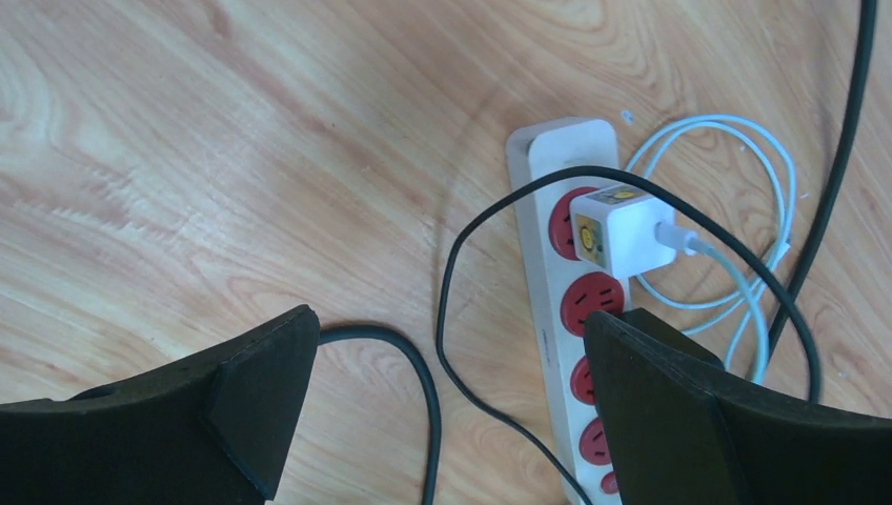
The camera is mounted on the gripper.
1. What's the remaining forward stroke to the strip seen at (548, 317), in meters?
0.049 meters in the pointing direction.
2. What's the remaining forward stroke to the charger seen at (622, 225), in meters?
0.048 meters in the pointing direction.
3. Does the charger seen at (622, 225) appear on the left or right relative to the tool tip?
Right.
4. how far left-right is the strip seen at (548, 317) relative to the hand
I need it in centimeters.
That's 5.0 centimeters to the right.
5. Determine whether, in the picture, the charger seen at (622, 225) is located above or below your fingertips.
The charger seen at (622, 225) appears above the fingertips in the picture.
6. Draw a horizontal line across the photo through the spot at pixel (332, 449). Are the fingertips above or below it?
The fingertips appear above the spot at pixel (332, 449) in the photo.
